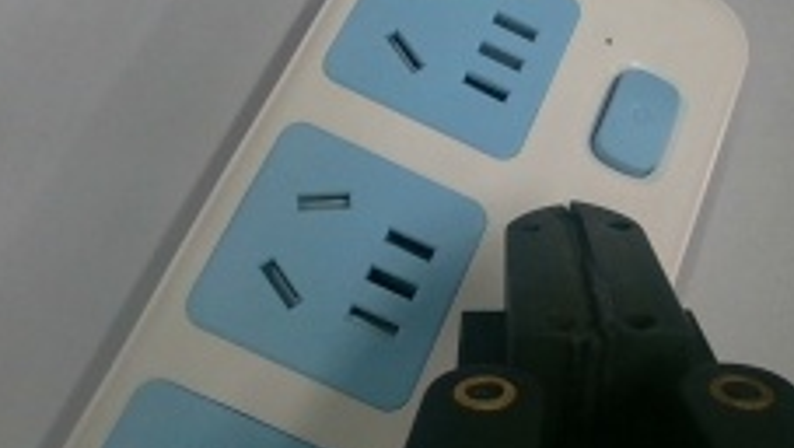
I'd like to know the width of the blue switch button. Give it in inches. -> Roughly 0.5 in.
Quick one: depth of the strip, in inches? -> Looks like 4.5 in.
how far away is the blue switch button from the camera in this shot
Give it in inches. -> That's 5.0 in.
